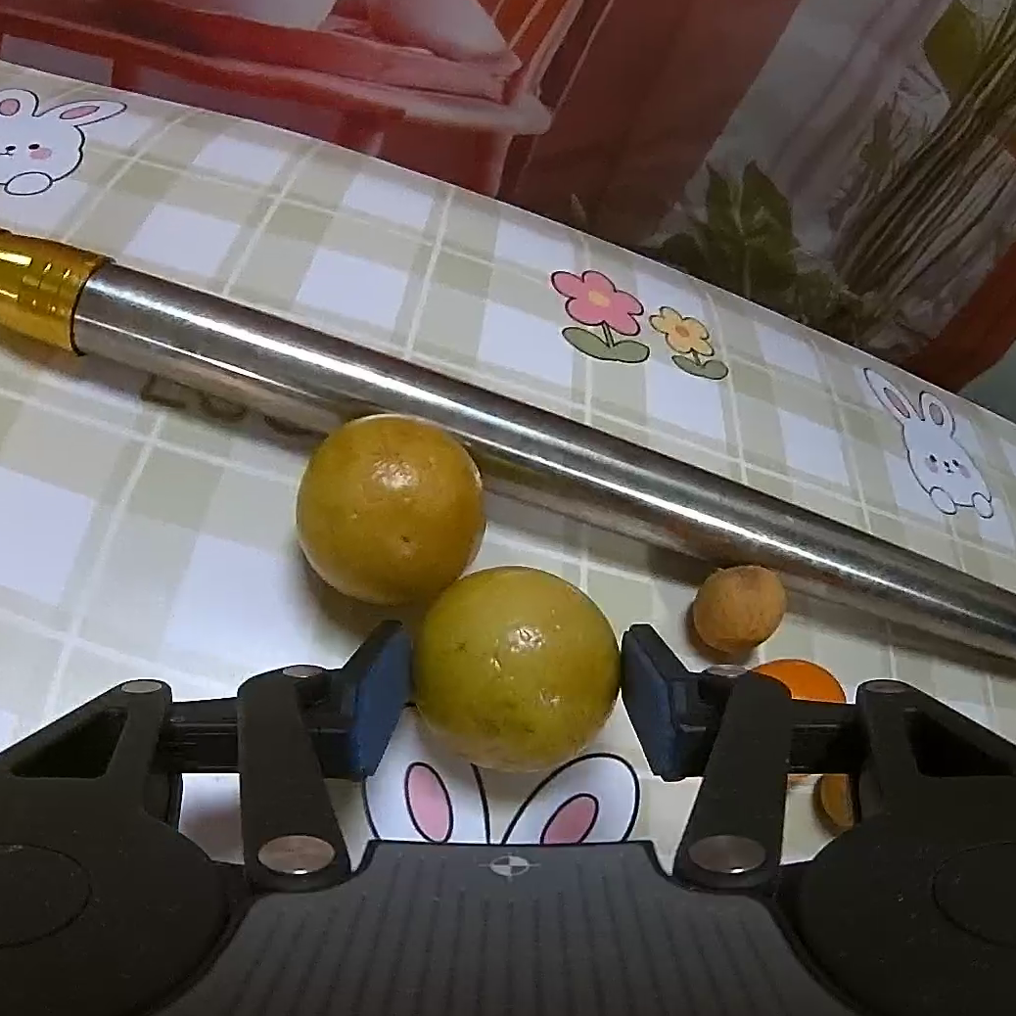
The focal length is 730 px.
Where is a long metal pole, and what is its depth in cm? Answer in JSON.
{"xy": [61, 296], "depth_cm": 16.8}
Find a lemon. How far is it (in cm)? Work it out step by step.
Position in the image: (392, 521)
Edge pixels: (381, 415), (398, 603)
Span in the image = √((398 - 381)² + (603 - 415)²) = 189 px
Physical span ≈ 4.2 cm
Depth = focal length × physical span / span in the image = 730 × 4.2 / 189 = 16.2 cm
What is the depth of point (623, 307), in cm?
28.8
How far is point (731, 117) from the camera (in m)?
0.432
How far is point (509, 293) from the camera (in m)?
0.269
